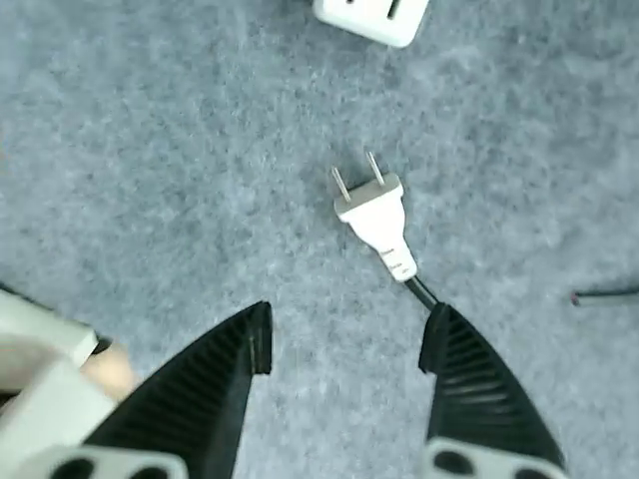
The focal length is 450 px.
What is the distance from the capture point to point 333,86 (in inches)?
6.34

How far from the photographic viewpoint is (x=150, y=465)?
7.2cm

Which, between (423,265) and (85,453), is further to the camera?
(423,265)

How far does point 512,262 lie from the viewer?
0.643ft

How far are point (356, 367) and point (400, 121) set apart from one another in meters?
0.12

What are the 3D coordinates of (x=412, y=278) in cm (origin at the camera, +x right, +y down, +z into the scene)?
(4.3, 1.9, 19.6)

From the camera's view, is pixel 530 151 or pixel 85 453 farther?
pixel 530 151

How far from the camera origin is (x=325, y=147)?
0.558 ft

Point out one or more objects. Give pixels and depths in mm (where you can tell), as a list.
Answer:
- plug (374, 215): 177 mm
- socket (371, 15)
- black cord (421, 291)

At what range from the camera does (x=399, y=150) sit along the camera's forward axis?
0.565ft

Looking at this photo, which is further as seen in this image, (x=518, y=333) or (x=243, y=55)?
(x=518, y=333)

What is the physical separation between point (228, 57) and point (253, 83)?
0.01 meters

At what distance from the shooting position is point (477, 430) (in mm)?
81

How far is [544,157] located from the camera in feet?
0.58

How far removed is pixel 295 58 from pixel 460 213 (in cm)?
8.9

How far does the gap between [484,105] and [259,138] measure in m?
0.08

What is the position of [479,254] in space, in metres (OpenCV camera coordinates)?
(0.071, 0.008, 0.193)

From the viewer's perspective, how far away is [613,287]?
20.6 centimetres
